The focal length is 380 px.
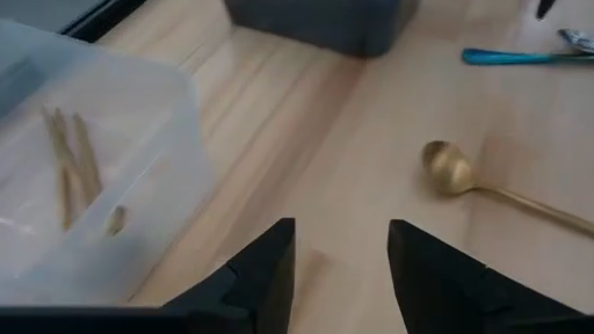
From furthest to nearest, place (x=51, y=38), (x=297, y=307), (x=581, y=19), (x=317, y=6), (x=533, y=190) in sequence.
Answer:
(x=581, y=19) → (x=317, y=6) → (x=51, y=38) → (x=533, y=190) → (x=297, y=307)

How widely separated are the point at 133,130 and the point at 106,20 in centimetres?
17.4

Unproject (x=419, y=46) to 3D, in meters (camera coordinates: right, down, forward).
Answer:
(0.114, -0.112, 0.346)

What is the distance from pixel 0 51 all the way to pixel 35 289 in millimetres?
203

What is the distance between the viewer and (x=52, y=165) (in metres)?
0.292

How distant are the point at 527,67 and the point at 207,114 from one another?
0.908 feet

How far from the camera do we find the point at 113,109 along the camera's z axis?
326 millimetres

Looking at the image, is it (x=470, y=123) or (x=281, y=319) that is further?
(x=470, y=123)

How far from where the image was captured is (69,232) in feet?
0.586

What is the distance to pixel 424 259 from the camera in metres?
0.078

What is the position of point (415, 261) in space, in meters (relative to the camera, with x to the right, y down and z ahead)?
(0.027, 0.021, 0.083)

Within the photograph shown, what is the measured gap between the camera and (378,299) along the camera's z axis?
0.210m

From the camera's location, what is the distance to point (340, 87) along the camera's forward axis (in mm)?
321

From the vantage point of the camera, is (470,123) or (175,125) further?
(470,123)

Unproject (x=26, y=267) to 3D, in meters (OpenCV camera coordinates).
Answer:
(-0.171, 0.064, 0.242)

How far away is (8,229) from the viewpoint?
0.260m

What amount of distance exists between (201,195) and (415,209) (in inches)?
5.74

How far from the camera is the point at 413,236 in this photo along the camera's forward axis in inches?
3.58

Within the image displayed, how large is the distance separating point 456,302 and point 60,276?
18.5 centimetres

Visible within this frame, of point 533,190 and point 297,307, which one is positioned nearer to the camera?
point 297,307

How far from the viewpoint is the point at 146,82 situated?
0.909 ft

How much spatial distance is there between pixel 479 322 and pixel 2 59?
353 millimetres

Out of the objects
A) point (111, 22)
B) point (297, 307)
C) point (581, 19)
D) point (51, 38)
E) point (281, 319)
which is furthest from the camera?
point (111, 22)
